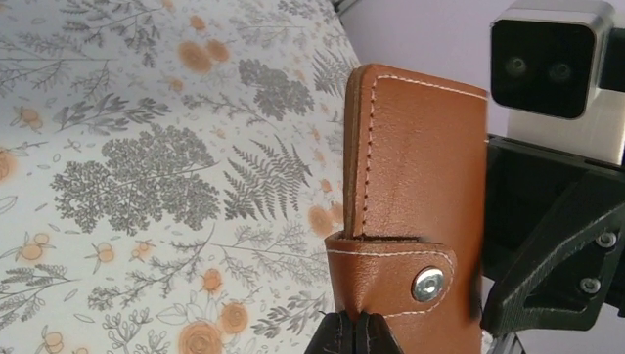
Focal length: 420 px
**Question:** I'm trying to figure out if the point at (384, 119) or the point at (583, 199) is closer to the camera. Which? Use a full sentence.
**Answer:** Between the point at (384, 119) and the point at (583, 199), the one more in the foreground is the point at (384, 119).

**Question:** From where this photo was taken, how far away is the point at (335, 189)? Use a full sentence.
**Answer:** The point at (335, 189) sits 57.2cm from the camera.

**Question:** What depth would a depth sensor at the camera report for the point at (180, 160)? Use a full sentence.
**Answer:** Looking through the camera, the point at (180, 160) is about 41.7cm away.

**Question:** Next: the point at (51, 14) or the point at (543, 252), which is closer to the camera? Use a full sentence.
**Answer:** Looking at the point at (51, 14) and the point at (543, 252), the camera sits closer to the point at (543, 252).

